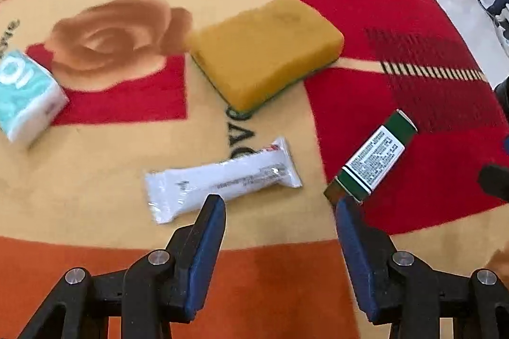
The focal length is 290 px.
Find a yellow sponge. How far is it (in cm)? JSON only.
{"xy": [268, 52], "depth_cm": 18.1}
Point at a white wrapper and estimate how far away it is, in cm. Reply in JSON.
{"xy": [223, 180], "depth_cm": 15.4}
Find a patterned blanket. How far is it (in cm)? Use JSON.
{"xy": [95, 165], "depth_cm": 15.6}
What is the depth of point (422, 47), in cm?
26.4
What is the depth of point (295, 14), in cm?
20.3
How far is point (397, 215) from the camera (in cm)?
17.6
